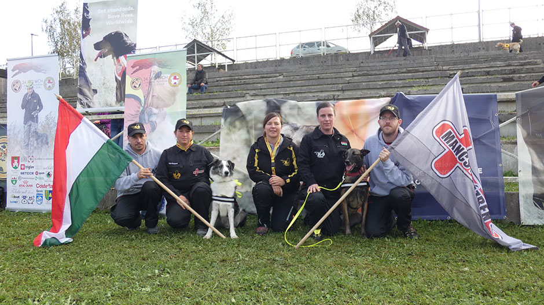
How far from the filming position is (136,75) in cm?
710

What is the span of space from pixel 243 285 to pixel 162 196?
271 cm

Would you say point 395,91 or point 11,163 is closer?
point 11,163

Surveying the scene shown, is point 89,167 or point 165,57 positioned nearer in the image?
point 89,167

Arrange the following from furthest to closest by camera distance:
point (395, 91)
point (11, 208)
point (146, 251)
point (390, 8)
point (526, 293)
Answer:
point (390, 8) → point (395, 91) → point (11, 208) → point (146, 251) → point (526, 293)

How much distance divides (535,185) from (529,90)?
1285 millimetres

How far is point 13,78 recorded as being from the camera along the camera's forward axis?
694cm

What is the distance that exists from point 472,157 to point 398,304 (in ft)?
7.26

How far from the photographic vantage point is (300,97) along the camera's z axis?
10.9 m

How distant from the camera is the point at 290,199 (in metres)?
4.94

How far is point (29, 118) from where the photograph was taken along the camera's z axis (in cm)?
681

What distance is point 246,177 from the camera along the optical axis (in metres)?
5.85

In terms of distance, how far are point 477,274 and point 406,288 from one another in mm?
758

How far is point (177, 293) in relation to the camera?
284 centimetres

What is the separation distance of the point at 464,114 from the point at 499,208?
1.66 meters

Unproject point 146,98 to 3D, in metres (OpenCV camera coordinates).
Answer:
(-2.49, -1.07, 6.96)

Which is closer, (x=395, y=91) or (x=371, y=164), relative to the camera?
(x=371, y=164)

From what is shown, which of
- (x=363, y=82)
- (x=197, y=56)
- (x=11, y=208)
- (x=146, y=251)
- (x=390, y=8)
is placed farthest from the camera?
(x=390, y=8)

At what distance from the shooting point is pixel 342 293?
2.79 metres

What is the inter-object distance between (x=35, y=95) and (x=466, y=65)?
1278cm

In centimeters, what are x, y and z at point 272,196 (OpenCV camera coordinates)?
(0, 60, 479)

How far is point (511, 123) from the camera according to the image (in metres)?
6.71

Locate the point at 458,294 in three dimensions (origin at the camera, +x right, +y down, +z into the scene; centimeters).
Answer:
(143, 109, 269)
